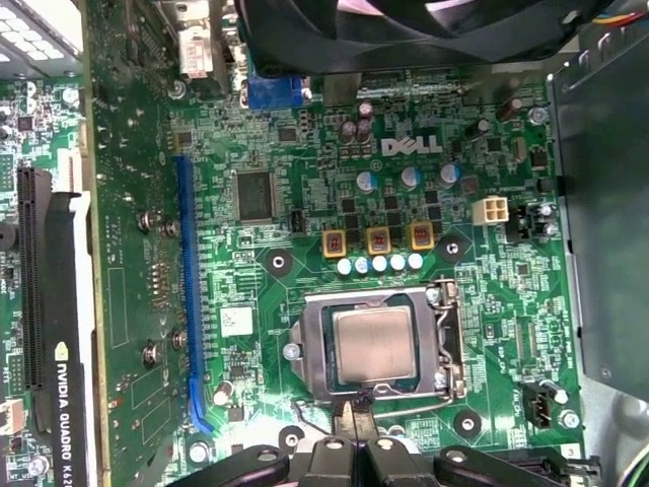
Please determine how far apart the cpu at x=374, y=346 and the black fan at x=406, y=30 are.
0.115 m.
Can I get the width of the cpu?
0.032 m.
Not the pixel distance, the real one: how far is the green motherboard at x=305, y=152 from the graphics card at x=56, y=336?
0.115 m.
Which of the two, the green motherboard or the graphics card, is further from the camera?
The green motherboard.
